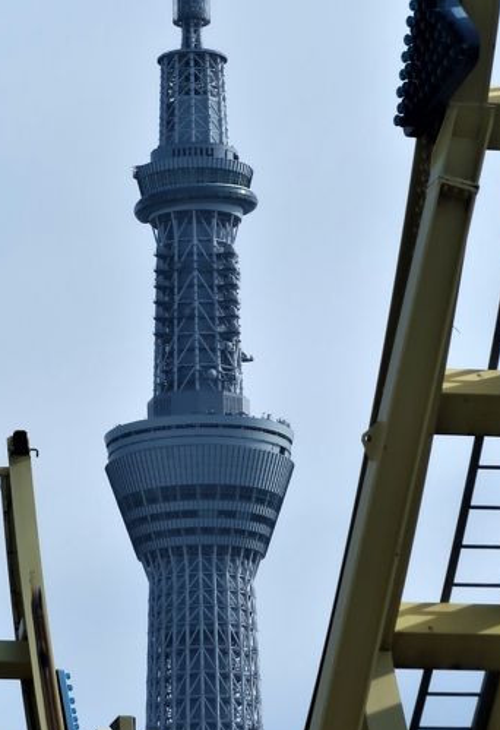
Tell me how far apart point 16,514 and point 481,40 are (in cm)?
1964

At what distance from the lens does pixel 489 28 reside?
16.1 metres

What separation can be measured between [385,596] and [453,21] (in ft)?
12.2

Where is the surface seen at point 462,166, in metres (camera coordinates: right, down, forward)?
(1.33, -1.24, 16.21)

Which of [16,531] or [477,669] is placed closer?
[477,669]

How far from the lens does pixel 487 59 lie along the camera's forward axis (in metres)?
16.1

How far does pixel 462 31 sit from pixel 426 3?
74cm

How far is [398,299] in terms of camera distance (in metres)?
17.9

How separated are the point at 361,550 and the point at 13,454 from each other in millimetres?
18895

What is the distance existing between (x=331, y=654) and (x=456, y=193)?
126 inches

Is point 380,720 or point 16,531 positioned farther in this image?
point 16,531

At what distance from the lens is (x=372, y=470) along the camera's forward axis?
16618mm

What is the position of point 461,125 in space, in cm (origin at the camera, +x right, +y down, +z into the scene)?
(131, -149, 1612)

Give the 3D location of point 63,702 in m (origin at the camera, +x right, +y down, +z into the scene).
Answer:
(-2.35, 4.25, 32.93)

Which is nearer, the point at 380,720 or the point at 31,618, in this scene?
the point at 380,720

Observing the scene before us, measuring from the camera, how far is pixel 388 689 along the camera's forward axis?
1747 centimetres

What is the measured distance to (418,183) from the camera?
17381mm

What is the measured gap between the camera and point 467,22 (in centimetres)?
1579

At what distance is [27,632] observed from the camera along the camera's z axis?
3335cm

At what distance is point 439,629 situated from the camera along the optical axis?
18.0 m

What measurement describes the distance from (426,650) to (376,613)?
1330mm
